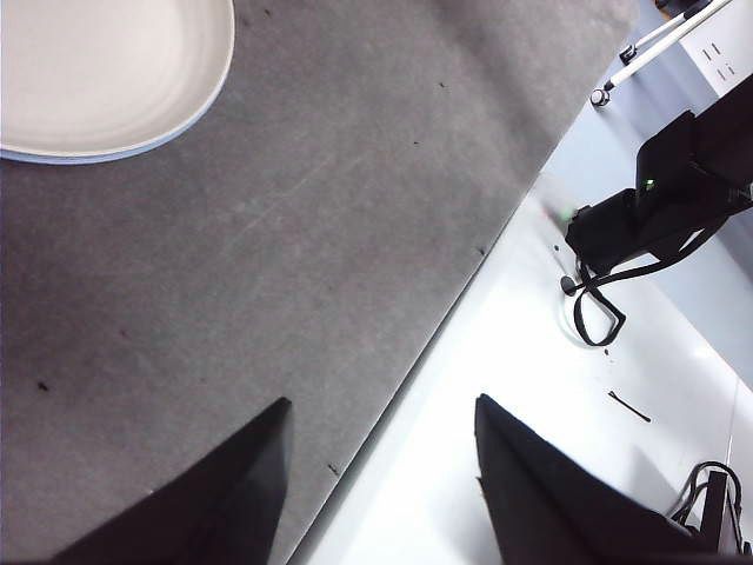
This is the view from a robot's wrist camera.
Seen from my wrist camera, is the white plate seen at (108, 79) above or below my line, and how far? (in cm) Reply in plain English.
The white plate seen at (108, 79) is 7.3 centimeters up.
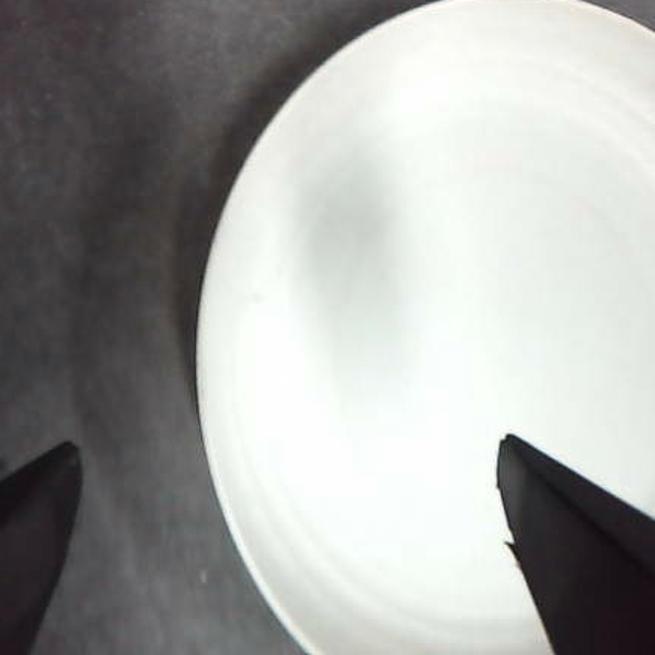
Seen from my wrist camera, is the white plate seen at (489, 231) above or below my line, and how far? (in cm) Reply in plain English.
The white plate is 1.5 centimeters up.
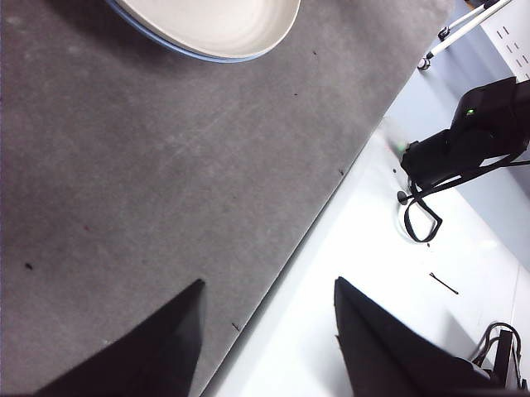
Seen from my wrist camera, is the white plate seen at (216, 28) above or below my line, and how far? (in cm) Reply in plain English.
The white plate is 9.8 centimeters up.
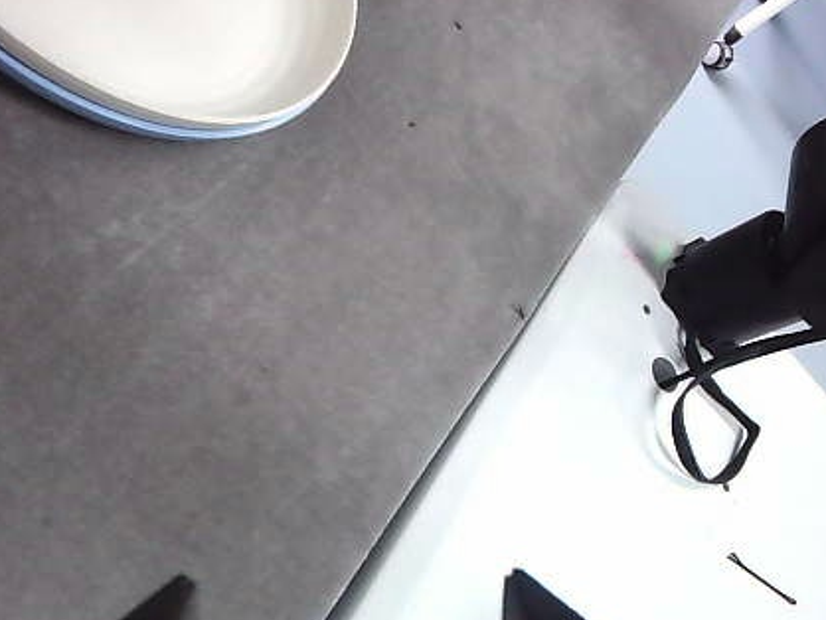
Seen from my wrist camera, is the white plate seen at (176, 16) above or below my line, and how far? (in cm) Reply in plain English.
The white plate is 8.3 centimeters up.
